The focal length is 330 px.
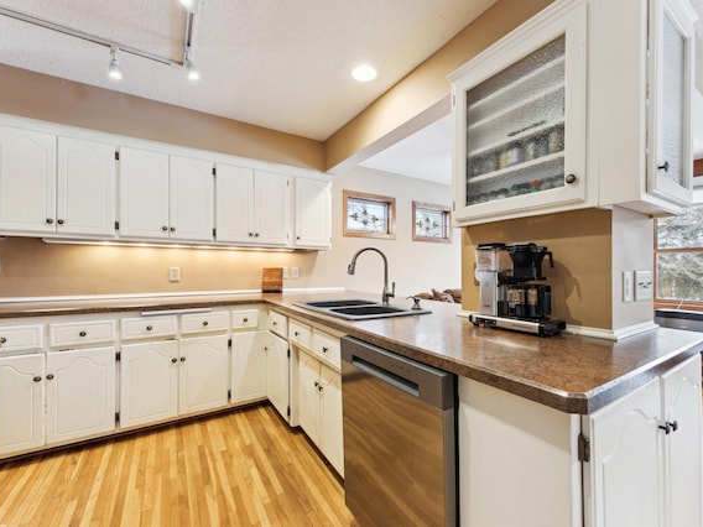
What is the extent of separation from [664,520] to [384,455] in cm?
87

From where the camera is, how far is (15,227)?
223 centimetres

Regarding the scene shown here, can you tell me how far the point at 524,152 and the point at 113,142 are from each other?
8.99 feet

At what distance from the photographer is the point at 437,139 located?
10.9ft

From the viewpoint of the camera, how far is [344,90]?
2493 millimetres

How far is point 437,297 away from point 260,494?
297 cm

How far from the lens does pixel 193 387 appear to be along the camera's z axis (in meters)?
2.53

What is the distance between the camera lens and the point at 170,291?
295cm

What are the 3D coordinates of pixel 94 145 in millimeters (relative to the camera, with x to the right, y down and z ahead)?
(-1813, -838, 2462)

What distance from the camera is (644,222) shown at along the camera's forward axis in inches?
52.3

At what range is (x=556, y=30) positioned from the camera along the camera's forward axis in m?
1.19

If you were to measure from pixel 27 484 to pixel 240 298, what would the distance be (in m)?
1.54

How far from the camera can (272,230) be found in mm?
3114

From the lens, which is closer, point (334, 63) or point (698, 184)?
point (334, 63)

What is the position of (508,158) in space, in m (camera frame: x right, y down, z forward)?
(0.68, -0.45, 1.41)

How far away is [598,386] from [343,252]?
3.26 meters

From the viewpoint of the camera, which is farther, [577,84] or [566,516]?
[577,84]

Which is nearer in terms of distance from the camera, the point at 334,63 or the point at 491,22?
the point at 491,22

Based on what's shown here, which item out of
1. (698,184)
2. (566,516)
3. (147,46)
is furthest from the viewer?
(698,184)

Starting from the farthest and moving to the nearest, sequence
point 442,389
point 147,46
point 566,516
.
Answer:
point 147,46 → point 442,389 → point 566,516

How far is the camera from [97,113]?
2549mm

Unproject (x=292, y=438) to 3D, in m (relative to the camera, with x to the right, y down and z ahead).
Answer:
(-0.39, 1.18, 2.27)

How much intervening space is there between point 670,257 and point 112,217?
230 inches
